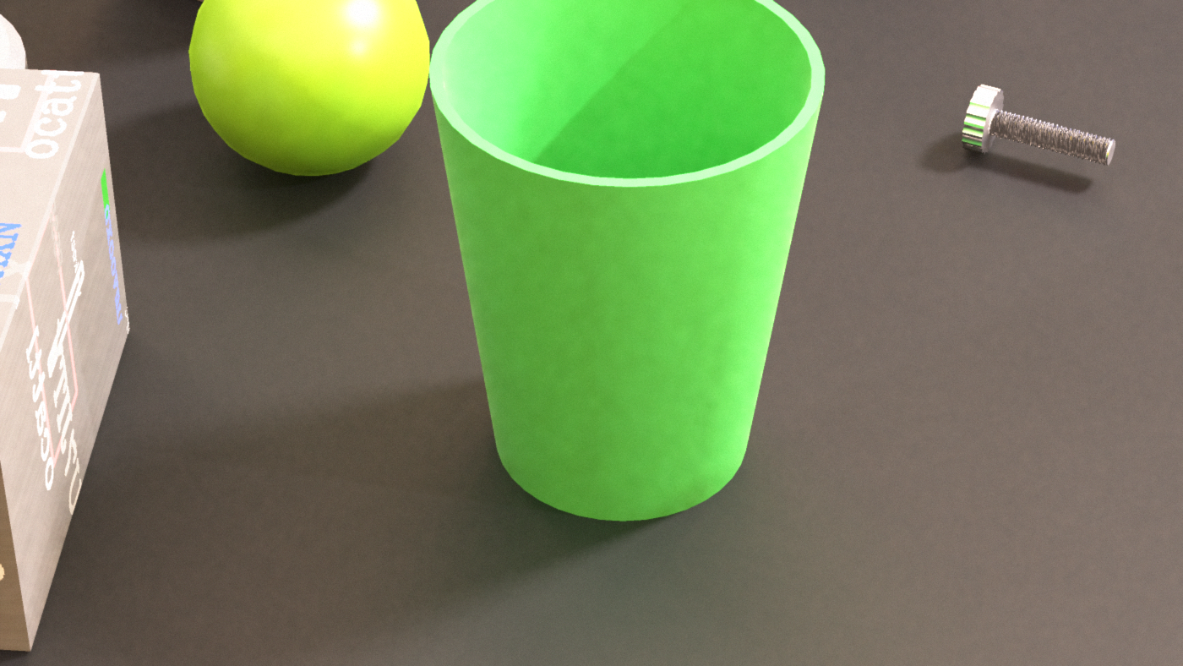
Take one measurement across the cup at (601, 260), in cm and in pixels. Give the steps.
True size: about 7.7 cm
Edges: (462, 260), (786, 260)
Apparent size = 786 - 462 = 324 px
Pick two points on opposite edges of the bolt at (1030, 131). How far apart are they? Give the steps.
True size: about 4.3 cm
Edges: (966, 115), (1113, 152)
Apparent size = sqrt((1113 - 966)^2 + (152 - 115)^2) = 152 px
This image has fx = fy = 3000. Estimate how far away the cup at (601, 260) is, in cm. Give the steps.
Depth = focal length * true size / apparent size = 3000 * 7.7 / 324 = 71.3 cm
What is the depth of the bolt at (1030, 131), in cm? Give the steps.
Depth = focal length * true size / apparent size = 3000 * 4.3 / 152 = 84.9 cm
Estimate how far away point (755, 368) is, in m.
0.731
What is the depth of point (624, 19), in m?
0.738
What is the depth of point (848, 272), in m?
0.822
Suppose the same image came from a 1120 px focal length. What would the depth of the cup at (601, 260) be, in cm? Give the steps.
Depth = focal length * true size / apparent size = 1120 * 7.7 / 324 = 26.6 cm
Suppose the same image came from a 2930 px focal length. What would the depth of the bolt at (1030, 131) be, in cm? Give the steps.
Depth = focal length * true size / apparent size = 2930 * 4.3 / 152 = 82.9 cm
